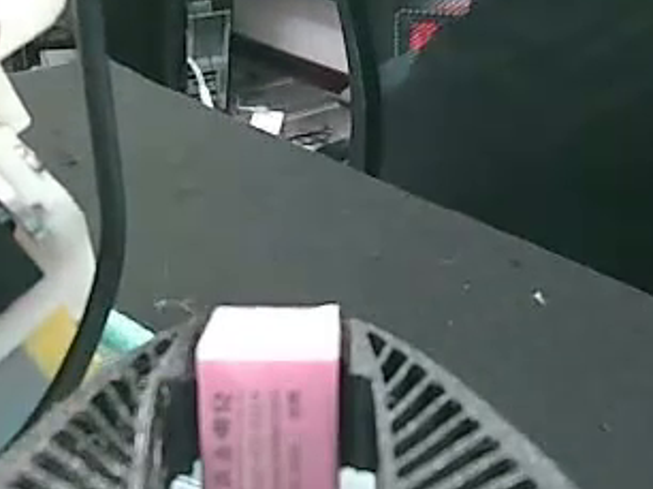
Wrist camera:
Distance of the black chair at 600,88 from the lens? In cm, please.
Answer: 63.9
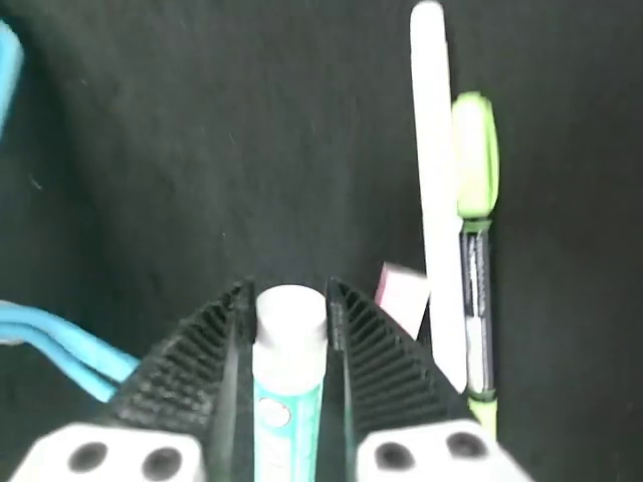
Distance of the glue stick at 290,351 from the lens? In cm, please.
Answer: 12.5
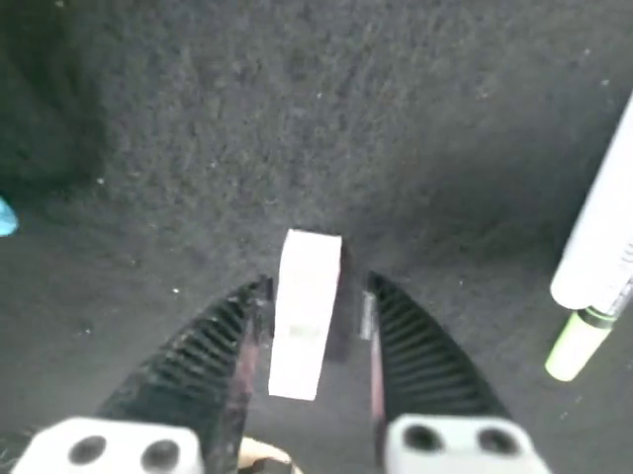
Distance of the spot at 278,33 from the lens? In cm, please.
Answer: 9.9
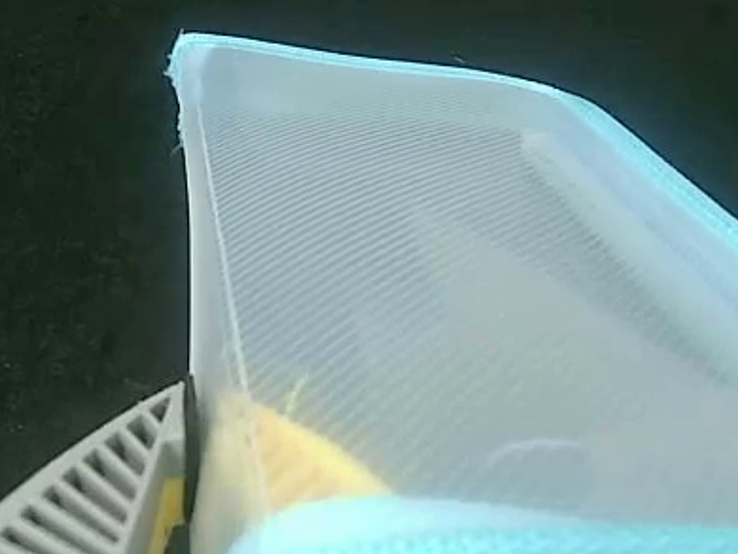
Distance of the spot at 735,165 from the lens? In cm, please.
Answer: 30.3
